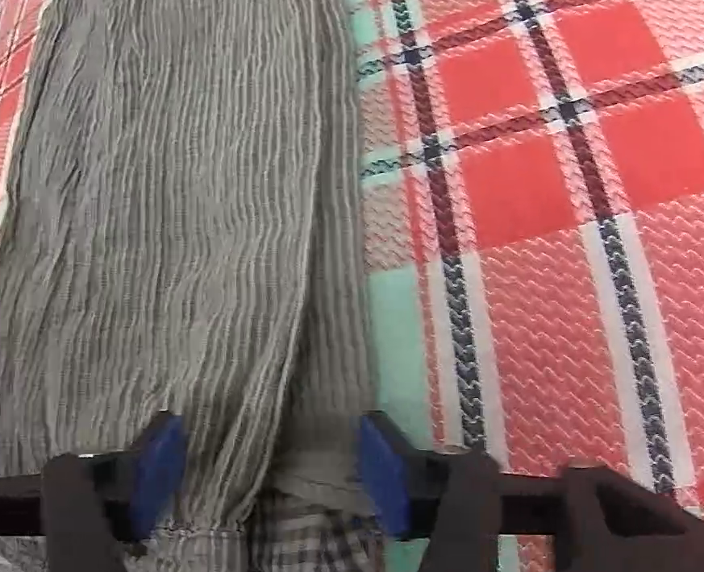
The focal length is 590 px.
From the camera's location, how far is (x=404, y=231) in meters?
0.211

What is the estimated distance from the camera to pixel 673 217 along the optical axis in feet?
0.545

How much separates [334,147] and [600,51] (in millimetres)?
107

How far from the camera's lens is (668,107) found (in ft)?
0.574

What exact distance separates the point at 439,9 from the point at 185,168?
0.427 ft

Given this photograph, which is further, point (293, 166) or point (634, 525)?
point (293, 166)

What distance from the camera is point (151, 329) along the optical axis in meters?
0.241

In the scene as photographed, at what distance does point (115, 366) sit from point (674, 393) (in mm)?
213

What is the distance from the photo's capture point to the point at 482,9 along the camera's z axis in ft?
0.730

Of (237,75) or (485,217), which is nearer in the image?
(485,217)

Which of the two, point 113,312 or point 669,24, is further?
point 113,312

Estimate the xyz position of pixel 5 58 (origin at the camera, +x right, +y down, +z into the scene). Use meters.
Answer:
(-0.315, -0.214, 0.465)

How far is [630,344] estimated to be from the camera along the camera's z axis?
0.537ft

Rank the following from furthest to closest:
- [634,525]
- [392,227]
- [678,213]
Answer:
[392,227], [678,213], [634,525]

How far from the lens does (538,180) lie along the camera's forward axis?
192mm

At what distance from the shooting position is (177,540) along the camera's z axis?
19.2cm

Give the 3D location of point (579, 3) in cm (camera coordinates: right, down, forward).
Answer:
(9.0, -10.6, 20.2)

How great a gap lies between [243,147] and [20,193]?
172 mm

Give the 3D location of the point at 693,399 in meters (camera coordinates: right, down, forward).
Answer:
(0.098, 0.032, 0.150)

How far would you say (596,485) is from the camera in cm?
8.4

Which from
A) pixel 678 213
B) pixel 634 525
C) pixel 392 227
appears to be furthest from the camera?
pixel 392 227

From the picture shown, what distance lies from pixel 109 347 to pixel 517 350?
0.170 meters

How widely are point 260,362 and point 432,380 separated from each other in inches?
2.30
